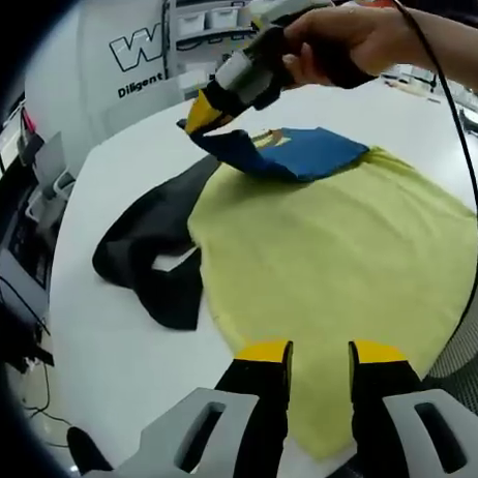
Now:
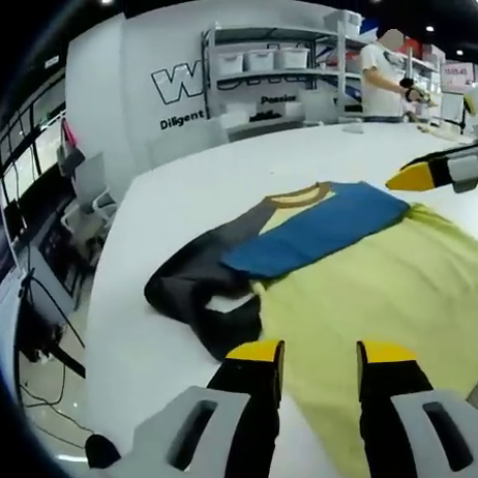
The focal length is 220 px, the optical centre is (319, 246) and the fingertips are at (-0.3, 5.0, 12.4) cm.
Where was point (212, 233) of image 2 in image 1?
[158, 190]
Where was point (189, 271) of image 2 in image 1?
[136, 232]
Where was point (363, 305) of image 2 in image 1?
[319, 256]
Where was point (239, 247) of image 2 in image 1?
[186, 201]
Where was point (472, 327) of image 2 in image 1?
[438, 278]
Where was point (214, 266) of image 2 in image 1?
[159, 223]
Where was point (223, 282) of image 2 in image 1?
[167, 239]
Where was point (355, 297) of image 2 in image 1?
[308, 244]
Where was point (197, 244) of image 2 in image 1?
[143, 203]
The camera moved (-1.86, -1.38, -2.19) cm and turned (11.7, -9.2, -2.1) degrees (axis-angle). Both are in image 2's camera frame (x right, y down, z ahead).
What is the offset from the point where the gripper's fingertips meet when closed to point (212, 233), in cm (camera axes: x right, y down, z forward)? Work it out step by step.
In image 1: (158, 190)
Lens distortion: too large to triangulate
Depth by eye ≈ 32.0 cm
Right of the camera ≈ -17.0 cm
Down from the camera ≈ -2.0 cm
From the fingertips = (right, down, depth) - fingertips = (-17.0, -2.0, 32.0) - (-0.3, 5.0, 12.4) = (-16.7, -7.0, 19.6) cm
Between the fingers? no
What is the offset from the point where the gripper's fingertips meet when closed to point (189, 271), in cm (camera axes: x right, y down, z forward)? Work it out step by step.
In image 1: (136, 232)
Lens distortion: too large to triangulate
Depth by eye ≈ 26.1 cm
Right of the camera ≈ -17.6 cm
Down from the camera ≈ 3.5 cm
From the fingertips = (right, down, depth) - fingertips = (-17.6, 3.5, 26.1) - (-0.3, 5.0, 12.4) = (-17.3, -1.5, 13.7) cm
Between the fingers? no
